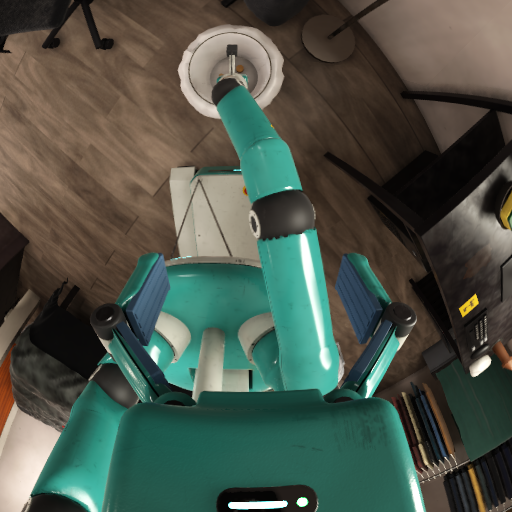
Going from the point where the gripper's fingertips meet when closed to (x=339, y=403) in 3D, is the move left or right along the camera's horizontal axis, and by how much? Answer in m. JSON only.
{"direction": "right", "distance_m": 0.022}

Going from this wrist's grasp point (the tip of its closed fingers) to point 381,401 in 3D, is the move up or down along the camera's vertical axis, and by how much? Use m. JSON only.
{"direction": "down", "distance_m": 0.028}

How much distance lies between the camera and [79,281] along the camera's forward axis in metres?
1.450

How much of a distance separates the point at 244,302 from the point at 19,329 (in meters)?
1.986

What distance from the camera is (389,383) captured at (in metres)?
2.426

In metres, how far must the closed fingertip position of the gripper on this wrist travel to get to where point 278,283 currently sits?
0.202

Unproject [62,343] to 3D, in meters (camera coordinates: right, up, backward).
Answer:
(-1.126, -0.509, -1.095)

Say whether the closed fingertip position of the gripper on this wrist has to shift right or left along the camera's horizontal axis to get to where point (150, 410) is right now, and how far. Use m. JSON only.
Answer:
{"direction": "left", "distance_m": 0.023}

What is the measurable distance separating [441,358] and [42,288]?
3661 mm

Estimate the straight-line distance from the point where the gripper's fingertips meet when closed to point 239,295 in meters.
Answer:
0.358

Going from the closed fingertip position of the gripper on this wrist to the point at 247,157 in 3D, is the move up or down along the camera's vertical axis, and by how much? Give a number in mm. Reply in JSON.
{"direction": "up", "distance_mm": 144}

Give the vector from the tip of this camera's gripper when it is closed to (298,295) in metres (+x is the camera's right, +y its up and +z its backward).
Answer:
(0.058, -0.045, -0.191)

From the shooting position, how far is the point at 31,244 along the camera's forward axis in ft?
4.157

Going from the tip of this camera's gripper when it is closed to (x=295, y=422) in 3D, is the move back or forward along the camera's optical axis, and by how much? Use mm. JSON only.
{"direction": "back", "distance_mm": 90}

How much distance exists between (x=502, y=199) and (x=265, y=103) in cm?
75.7

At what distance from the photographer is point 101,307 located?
3.53 inches

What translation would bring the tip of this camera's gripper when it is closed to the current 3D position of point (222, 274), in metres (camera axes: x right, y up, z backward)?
(-0.063, -0.027, -0.340)

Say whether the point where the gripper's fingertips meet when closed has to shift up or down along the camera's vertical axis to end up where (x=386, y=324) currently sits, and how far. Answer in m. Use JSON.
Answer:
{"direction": "down", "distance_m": 0.019}

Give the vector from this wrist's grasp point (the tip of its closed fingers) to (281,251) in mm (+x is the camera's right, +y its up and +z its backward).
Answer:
(34, 14, -186)

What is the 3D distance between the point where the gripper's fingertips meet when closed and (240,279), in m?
0.345
